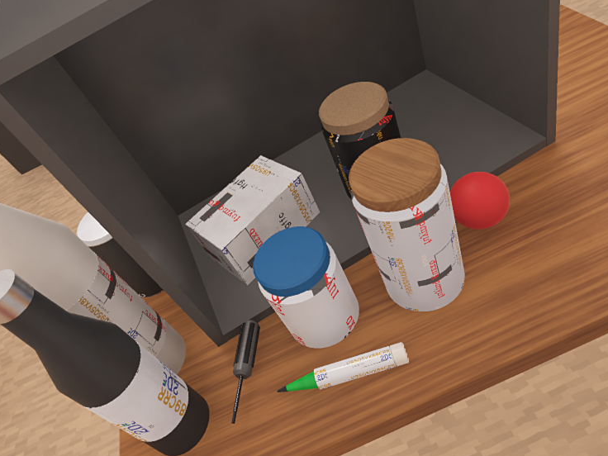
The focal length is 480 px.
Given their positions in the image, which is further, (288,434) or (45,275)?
(288,434)

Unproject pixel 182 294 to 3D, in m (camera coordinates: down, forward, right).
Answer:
(0.061, 0.441, -0.112)

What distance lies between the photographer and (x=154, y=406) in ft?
1.273

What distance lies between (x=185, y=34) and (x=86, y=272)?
0.285 meters

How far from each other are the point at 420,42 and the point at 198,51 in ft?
0.990

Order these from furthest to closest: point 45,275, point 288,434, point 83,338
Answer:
point 288,434 > point 45,275 > point 83,338

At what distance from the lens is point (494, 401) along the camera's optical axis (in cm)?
112.0

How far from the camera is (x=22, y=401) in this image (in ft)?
5.317

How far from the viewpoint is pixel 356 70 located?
63.9cm

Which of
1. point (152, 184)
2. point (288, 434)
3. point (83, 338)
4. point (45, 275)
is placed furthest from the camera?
point (152, 184)

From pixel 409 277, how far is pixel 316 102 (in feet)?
1.062

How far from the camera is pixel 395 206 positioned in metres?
0.348

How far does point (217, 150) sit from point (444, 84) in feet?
1.029

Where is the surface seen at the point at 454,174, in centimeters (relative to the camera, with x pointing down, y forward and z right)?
(-5.9, 53.3, 16.6)

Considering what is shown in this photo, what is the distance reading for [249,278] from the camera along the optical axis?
52.7 cm

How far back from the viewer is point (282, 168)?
1.764 feet

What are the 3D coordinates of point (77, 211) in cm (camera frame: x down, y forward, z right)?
(-7.7, 229.8, -108.4)

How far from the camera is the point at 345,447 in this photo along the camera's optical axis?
0.411m

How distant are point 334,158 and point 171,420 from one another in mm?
297

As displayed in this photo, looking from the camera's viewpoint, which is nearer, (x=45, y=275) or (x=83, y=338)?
(x=83, y=338)

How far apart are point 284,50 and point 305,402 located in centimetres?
40.1

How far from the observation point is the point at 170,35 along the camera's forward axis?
52.1cm
